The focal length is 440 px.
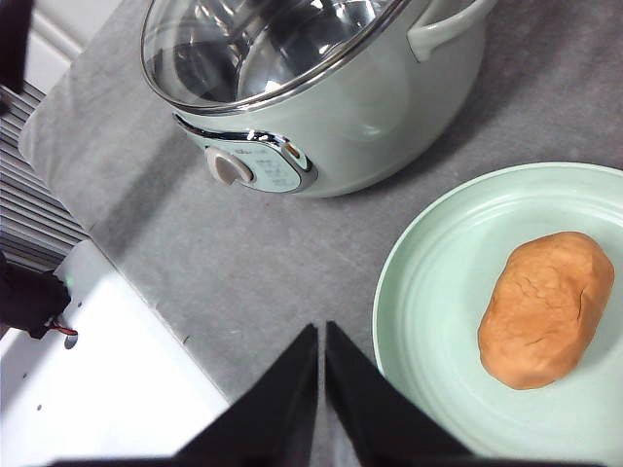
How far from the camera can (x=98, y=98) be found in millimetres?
635

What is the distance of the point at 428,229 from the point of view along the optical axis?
30.8cm

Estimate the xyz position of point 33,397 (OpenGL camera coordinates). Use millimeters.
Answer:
(-289, -167, -444)

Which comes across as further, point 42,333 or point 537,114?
point 42,333

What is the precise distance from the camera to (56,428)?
414mm

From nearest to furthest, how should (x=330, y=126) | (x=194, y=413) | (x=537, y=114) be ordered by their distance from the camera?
(x=330, y=126), (x=537, y=114), (x=194, y=413)

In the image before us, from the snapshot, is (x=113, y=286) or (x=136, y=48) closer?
(x=113, y=286)

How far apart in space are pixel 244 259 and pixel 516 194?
23.0 cm

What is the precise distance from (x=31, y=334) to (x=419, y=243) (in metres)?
0.425

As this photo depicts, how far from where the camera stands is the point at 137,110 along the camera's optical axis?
576 millimetres

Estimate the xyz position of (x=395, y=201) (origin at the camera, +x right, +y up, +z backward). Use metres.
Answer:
(0.061, 0.024, -0.352)

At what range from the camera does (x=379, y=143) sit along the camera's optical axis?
0.987 feet

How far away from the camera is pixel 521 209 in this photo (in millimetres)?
295

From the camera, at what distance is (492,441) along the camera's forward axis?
25.3 centimetres

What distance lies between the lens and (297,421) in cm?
8.0

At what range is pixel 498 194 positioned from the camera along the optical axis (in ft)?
0.978

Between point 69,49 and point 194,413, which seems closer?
point 194,413

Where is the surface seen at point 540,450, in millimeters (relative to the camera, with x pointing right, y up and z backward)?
(121, -120, -241)

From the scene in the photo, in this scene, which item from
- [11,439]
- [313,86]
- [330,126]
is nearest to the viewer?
[313,86]

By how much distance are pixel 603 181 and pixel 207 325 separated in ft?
1.037

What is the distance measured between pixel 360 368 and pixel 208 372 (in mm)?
301

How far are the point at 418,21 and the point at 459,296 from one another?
0.172 metres

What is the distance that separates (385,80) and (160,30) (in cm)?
20.9
